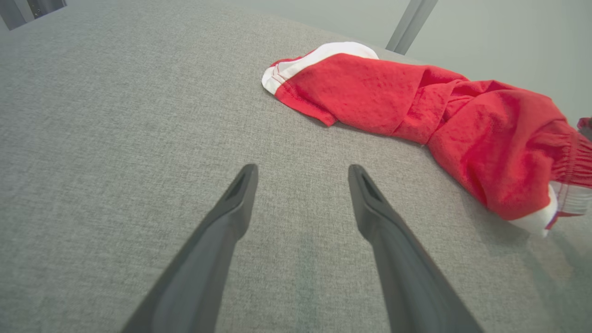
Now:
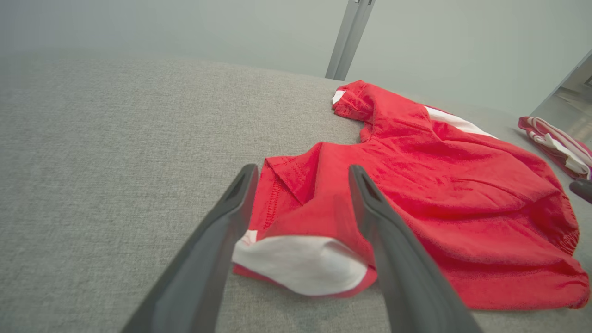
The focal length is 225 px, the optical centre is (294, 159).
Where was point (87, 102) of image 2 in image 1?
[202, 30]
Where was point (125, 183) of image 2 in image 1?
[242, 89]
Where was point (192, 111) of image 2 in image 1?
[284, 51]
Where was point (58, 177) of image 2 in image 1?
[192, 75]
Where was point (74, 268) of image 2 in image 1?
[214, 133]
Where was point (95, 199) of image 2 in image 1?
[223, 95]
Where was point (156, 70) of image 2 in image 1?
[249, 17]
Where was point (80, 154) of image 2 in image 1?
[206, 64]
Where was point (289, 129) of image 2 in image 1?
hidden
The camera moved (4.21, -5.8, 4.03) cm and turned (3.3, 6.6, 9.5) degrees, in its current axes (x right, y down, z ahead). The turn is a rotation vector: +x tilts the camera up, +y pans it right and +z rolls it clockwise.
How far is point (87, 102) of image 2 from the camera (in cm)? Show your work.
Match in image 1: (202, 30)
Lens distortion: too large to triangulate
Depth by eye ≈ 20.9 cm
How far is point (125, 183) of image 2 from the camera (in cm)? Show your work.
Match in image 1: (242, 89)
Lens distortion: small
Without the rotation = (242, 89) rotated by (-3.3, -6.6, -9.5) degrees = (205, 112)
Disparity in x = 205 - 125 = 80 px
Pixels from centre = 205 - 294 = -89 px
Depth = (focal length · move right - pixels from centre · move ahead) / disparity = (225 · 4.21 - (-89) · 4.03) / 80 = (947.25 - (-358.67)) / 80 = 1305.92 / 80 = 16.3 cm
